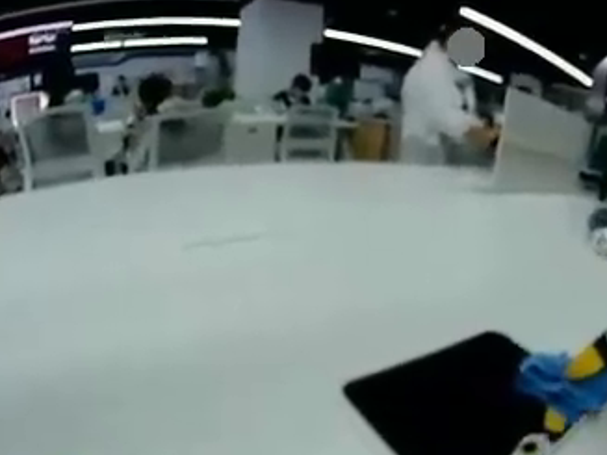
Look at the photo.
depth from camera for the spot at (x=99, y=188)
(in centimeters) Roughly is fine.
I'd say 98 centimetres.
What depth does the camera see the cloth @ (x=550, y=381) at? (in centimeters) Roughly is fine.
Roughly 32 centimetres from the viewpoint.
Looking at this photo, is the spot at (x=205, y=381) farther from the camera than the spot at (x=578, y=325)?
Nope
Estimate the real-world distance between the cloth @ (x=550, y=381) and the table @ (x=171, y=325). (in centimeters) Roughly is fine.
They're about 41 centimetres apart.
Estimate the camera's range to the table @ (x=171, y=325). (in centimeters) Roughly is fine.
Around 41 centimetres.
